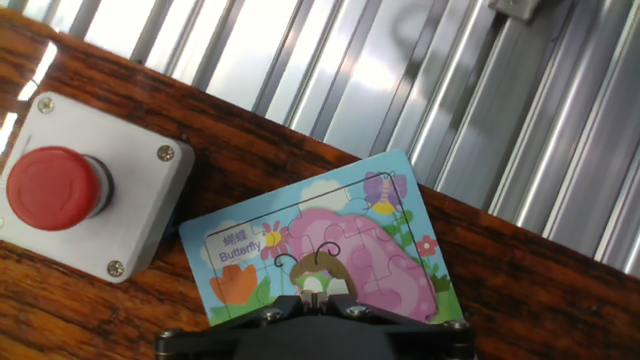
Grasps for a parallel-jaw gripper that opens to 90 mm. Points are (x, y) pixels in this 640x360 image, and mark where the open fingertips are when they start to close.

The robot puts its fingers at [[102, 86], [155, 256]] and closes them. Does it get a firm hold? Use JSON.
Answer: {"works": false, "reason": "slips"}

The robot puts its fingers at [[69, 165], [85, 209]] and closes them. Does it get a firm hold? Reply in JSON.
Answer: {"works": false, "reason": "too_narrow"}

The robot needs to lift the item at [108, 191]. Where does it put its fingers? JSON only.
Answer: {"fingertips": [[71, 125], [73, 252]]}

